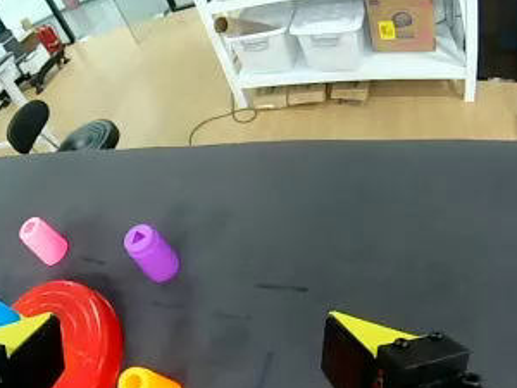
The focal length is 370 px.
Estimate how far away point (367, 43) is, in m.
1.43
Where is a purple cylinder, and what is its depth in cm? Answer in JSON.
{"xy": [147, 247], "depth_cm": 32.1}
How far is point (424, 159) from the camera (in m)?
0.32
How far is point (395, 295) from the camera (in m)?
0.25
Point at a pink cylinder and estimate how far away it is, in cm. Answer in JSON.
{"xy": [40, 237], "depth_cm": 40.4}
